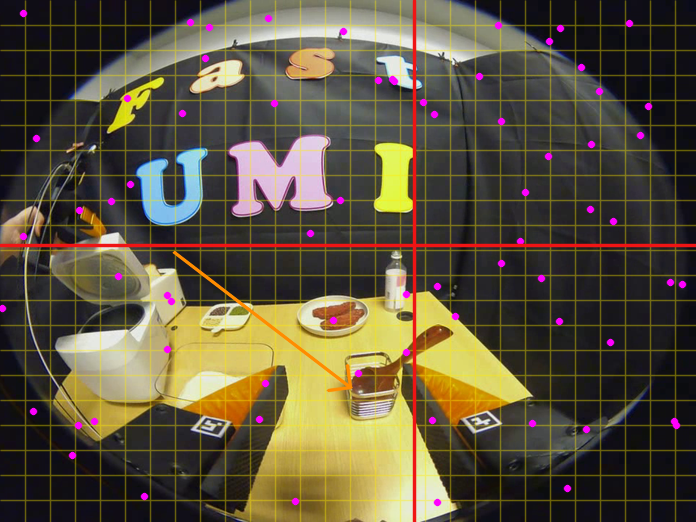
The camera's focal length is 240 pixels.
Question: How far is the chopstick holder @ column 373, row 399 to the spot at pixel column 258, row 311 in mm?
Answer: 523

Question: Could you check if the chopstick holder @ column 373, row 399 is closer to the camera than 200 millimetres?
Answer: No

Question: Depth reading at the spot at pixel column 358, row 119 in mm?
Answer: 731

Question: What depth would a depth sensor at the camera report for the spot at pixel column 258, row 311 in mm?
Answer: 690

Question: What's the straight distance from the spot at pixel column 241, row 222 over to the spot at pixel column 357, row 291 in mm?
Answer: 520

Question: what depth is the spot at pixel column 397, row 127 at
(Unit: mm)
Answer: 778

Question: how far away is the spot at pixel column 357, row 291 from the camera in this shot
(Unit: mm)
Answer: 893

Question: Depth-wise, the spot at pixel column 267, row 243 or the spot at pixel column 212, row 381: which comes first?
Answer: spot at pixel column 212, row 381

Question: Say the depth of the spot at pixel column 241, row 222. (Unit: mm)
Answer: 735

